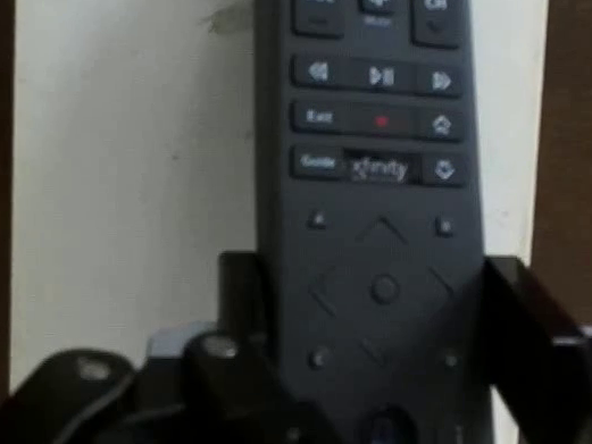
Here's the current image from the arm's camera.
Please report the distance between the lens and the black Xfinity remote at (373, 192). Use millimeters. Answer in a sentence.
The distance between the lens and the black Xfinity remote at (373, 192) is 163 mm.
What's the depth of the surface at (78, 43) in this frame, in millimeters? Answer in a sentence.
The surface at (78, 43) sits 184 mm from the camera.
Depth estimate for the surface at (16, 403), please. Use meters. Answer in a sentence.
The surface at (16, 403) has a depth from the camera of 0.11 m.
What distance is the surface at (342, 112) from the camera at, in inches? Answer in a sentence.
The distance between the lens and the surface at (342, 112) is 6 in.
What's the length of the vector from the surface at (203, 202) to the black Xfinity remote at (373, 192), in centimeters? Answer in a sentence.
The black Xfinity remote at (373, 192) lies at a distance from the surface at (203, 202) of about 5 cm.
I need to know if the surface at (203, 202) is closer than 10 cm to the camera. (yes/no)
no
